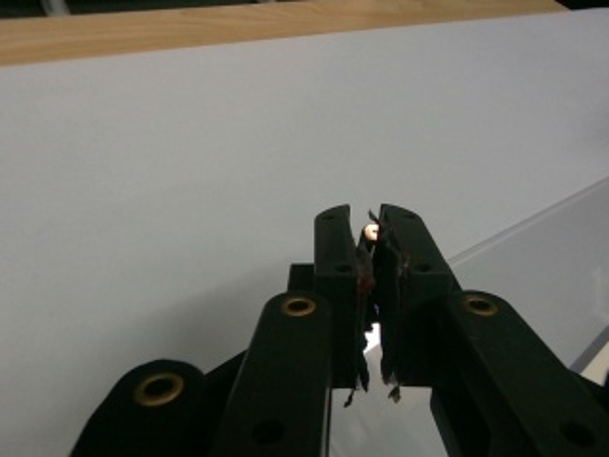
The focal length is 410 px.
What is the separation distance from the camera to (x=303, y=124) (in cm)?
22.4

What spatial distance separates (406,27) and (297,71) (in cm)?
13.0

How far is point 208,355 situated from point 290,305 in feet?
0.246

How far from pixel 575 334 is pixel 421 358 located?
0.126 metres

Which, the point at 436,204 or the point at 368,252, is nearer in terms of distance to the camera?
the point at 368,252

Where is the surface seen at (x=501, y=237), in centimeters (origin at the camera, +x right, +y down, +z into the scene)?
(9.6, 0.4, 19.5)

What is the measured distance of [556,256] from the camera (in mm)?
194

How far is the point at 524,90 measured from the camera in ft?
0.980

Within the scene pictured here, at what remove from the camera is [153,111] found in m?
0.211

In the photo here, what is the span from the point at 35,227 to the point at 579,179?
0.278 m

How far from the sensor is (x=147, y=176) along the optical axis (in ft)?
0.599

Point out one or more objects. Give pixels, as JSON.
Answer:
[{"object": "small metal pin", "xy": [372, 231]}]

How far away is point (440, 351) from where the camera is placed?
0.077 metres

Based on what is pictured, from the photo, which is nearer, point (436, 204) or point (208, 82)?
point (436, 204)

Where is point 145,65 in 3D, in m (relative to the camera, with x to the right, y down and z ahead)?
(-0.088, -0.091, 0.234)

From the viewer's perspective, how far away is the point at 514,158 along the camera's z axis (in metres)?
0.240

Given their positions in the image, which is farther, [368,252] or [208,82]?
[208,82]

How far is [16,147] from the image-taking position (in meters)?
0.181
